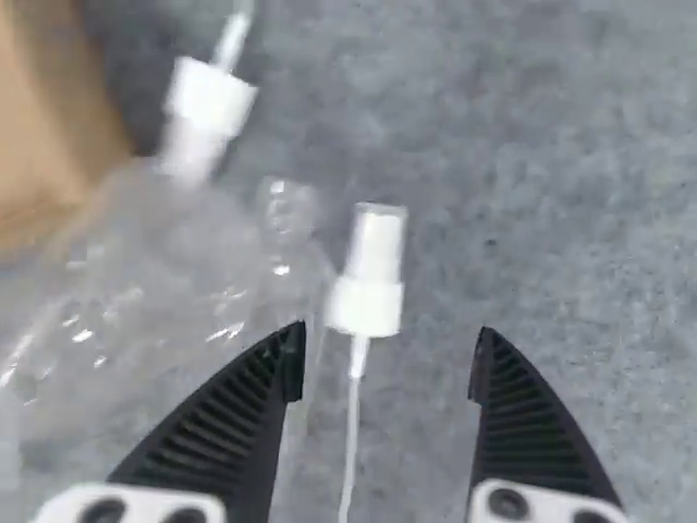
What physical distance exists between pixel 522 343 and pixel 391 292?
5.5cm

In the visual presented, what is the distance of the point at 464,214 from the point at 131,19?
13.1cm

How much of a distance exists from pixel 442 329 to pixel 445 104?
82 mm

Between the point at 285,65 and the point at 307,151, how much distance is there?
2.9 cm

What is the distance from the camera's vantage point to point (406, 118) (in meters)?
0.174

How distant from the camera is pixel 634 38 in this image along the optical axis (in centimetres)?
17.6

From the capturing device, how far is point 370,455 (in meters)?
0.190

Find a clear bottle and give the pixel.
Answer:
[163,262]

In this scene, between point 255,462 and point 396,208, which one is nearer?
point 255,462

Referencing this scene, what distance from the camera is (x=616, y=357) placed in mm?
192

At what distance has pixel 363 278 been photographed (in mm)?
178

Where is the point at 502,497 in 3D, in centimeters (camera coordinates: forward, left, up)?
(7.4, -2.2, -3.5)

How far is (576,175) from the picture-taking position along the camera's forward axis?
0.594ft

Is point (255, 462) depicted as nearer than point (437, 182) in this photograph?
Yes

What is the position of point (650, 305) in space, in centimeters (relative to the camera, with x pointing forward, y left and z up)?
(19.1, -11.3, -1.7)

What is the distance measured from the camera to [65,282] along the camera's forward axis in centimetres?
17.2

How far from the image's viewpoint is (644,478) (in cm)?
20.1
